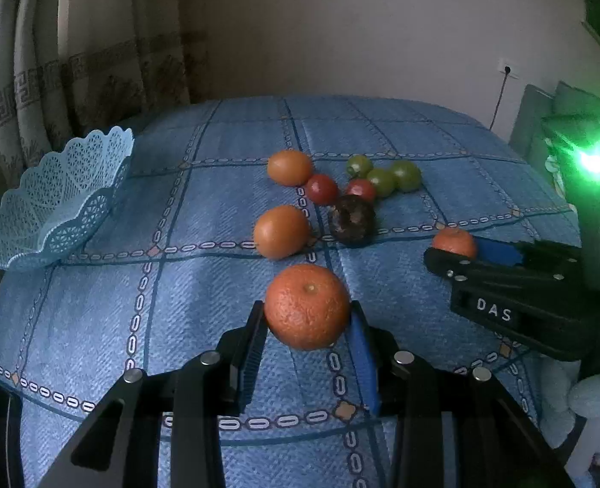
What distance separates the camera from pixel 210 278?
0.16 meters

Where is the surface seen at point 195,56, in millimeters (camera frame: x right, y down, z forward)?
(-441, -782, 842)

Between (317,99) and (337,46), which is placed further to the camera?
(337,46)

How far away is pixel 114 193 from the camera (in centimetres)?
18.9

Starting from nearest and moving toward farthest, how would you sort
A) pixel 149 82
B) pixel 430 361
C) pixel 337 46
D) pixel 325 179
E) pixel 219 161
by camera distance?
pixel 430 361, pixel 325 179, pixel 219 161, pixel 149 82, pixel 337 46

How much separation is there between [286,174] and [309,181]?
24 millimetres

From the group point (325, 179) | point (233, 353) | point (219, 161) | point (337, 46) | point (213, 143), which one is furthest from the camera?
point (337, 46)

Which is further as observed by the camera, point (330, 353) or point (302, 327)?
point (330, 353)

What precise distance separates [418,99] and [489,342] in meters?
1.33

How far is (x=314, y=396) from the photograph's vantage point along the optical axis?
11.8 centimetres

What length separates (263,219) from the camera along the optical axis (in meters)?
0.17

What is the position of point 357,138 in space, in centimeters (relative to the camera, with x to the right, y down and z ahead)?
(7.1, -13.3, 31.0)

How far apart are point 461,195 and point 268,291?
23.0 cm

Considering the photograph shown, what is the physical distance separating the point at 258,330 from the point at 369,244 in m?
0.12

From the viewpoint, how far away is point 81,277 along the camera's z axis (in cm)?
15.7

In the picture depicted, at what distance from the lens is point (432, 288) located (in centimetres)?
16.1

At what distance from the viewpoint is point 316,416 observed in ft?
0.37

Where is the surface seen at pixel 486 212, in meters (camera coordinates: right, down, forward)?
(0.185, -0.032, 0.216)

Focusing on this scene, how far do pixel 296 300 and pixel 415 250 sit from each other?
12.2cm

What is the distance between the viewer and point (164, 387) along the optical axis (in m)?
0.07

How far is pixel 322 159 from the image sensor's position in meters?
0.27

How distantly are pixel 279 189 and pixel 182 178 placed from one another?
0.336 ft

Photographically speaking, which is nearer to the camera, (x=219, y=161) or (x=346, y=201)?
(x=346, y=201)
